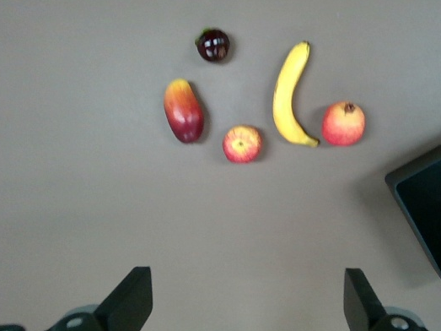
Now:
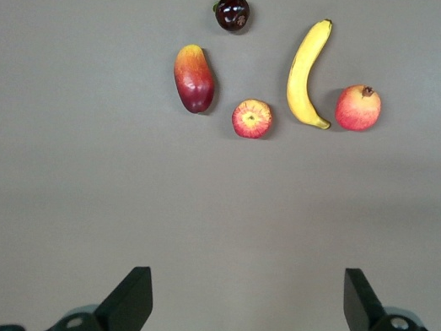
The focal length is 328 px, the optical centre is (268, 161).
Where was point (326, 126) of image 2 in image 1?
[315, 143]
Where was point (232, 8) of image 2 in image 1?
[212, 42]
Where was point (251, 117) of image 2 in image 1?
[240, 143]
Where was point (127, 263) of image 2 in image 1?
hidden
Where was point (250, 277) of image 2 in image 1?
[256, 297]
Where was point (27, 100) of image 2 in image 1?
[32, 146]
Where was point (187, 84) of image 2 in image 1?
[177, 117]
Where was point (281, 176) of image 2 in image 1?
[276, 195]
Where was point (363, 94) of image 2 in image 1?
[346, 111]
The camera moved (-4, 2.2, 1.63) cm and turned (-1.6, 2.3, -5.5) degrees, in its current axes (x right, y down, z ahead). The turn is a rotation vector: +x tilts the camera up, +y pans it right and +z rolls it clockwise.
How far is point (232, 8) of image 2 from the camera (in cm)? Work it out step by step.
In image 1: (212, 42)
Lens distortion: small
Without the rotation = (212, 42) rotated by (1.6, -2.3, 5.5) degrees = (210, 25)
Disparity in x = 210 − 232 = -22 px
Pixels from centre = 210 − 268 = -58 px
Depth = (focal length × move right − pixels from centre × move ahead) ÷ disparity = (328 × (-4) − (-58) × 1.63) ÷ (-22) = (-1312 − (-94.54)) ÷ (-22) = -1217.46 ÷ (-22) = 55.3 cm
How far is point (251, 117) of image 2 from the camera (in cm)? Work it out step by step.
In image 1: (240, 143)
Lens distortion: small
Without the rotation = (240, 143) rotated by (1.6, -2.3, 5.5) degrees = (229, 130)
Disparity in x = 229 − 251 = -22 px
Pixels from centre = 229 − 268 = -39 px
Depth = (focal length × move right − pixels from centre × move ahead) ÷ disparity = (328 × (-4) − (-39) × 1.63) ÷ (-22) = (-1312 − (-63.57)) ÷ (-22) = -1248.43 ÷ (-22) = 56.7 cm
